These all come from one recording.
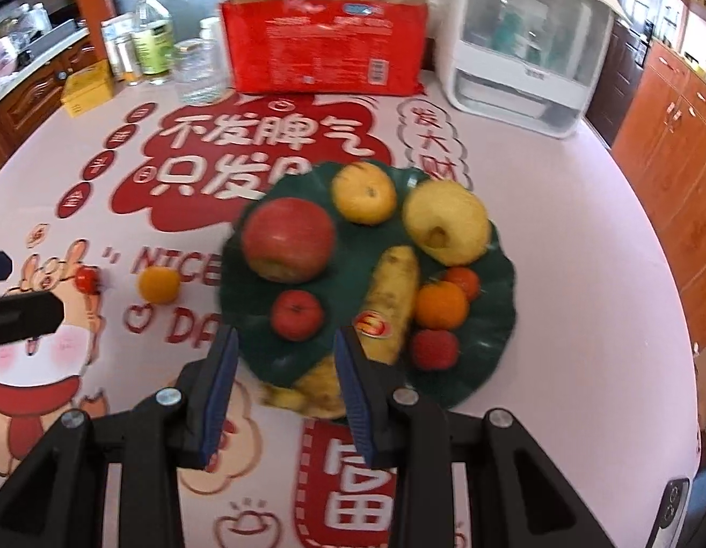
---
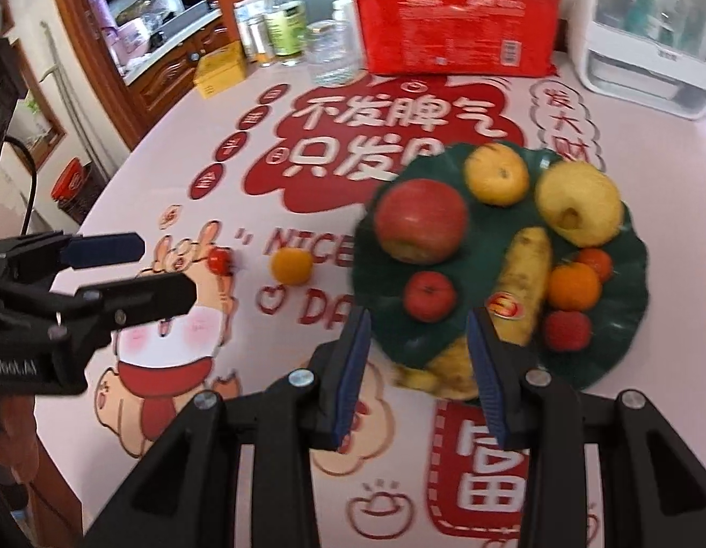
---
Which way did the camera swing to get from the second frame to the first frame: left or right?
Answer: right
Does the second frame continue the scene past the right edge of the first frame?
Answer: no
